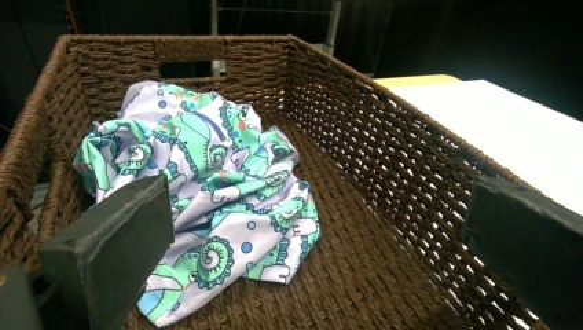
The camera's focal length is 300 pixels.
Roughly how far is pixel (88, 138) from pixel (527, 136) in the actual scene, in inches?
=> Roughly 26 inches.
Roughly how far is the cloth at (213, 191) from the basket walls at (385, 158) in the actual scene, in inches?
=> Roughly 6 inches.
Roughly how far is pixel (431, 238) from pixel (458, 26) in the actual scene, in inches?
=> Roughly 52 inches.
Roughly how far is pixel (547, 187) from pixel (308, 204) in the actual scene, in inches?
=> Roughly 14 inches.
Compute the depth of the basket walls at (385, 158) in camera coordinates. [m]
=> Roughly 0.27 meters.
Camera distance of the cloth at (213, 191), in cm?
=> Roughly 21 centimeters.
